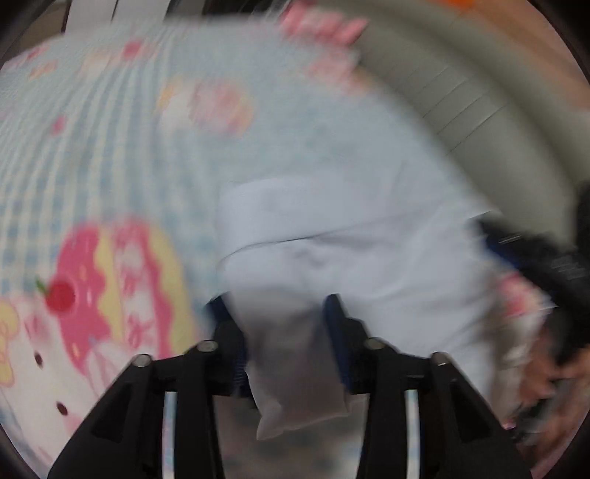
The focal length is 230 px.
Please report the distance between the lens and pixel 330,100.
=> The camera is 35cm from pixel 330,100.
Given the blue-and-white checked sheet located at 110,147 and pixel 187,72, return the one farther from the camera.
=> It's pixel 187,72.
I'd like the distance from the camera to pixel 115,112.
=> Pixel 115,112 sits about 21cm away.
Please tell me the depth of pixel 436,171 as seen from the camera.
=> It's 36cm away.
